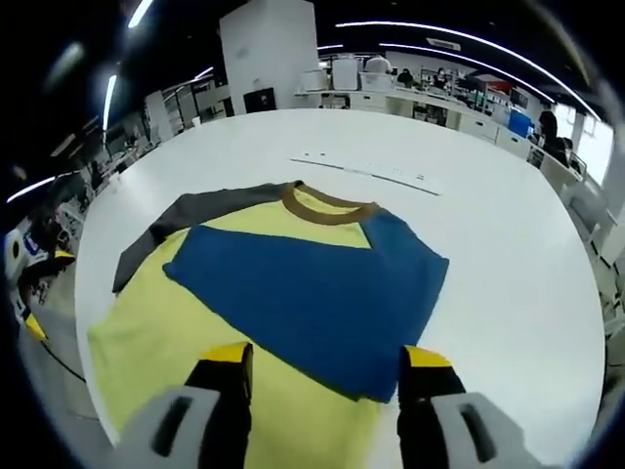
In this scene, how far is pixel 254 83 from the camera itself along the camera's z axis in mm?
1959

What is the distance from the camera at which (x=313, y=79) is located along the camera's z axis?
5.916 feet

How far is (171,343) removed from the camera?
15.0 centimetres

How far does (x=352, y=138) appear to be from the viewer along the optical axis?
453mm

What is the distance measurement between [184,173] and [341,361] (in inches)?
23.01

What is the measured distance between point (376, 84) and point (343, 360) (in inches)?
92.06

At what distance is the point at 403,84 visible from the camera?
3.47m

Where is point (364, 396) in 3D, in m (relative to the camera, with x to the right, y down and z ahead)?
(0.030, 0.102, 0.116)

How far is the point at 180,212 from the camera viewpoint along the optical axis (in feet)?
0.94

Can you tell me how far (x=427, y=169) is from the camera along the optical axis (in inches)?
13.08

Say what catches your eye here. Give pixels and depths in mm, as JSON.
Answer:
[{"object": "blue sleeve", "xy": [302, 294], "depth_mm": 174}]

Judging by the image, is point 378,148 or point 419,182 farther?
point 378,148

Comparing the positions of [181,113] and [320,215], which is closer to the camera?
[320,215]

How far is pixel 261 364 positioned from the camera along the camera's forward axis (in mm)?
138

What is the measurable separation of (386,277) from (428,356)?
0.325ft

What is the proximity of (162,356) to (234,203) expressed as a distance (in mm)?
228

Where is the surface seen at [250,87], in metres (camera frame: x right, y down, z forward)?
(-0.955, -2.197, 2.014)

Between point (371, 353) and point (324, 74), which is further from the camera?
point (324, 74)
